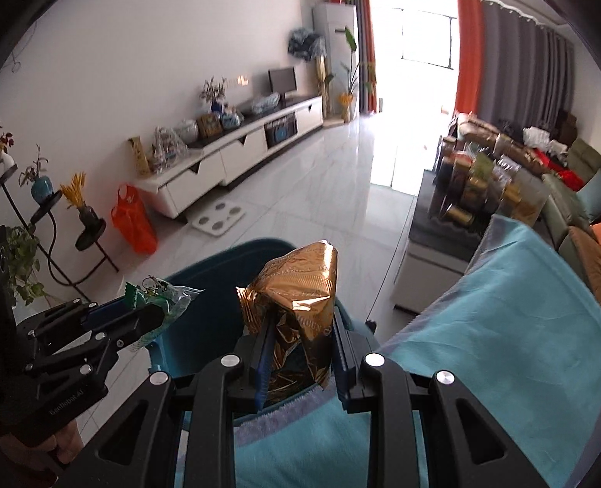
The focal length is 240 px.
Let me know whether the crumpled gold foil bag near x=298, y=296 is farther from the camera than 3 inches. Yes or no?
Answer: Yes.
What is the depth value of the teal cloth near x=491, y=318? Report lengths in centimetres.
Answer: That's 13.4 centimetres.
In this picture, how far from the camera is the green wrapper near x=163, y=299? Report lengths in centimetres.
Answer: Somewhere near 14.2 centimetres.
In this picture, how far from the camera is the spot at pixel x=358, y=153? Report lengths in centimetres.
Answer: Approximately 206.4 centimetres.
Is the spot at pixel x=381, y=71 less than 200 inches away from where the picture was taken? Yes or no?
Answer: Yes.
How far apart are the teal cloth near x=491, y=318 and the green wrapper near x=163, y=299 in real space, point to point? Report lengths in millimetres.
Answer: It comes to 245 millimetres.
